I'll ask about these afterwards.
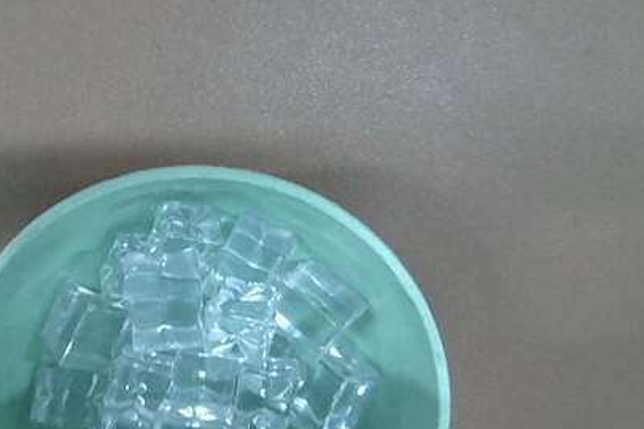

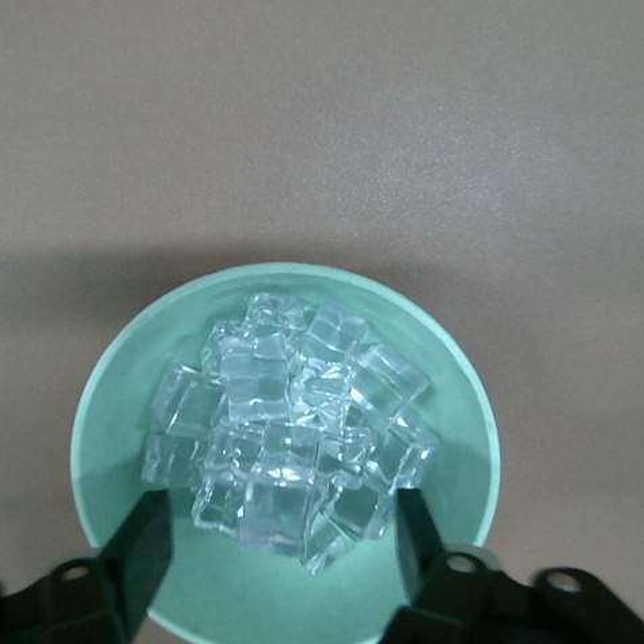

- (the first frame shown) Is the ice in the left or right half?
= left
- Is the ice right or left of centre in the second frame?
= left
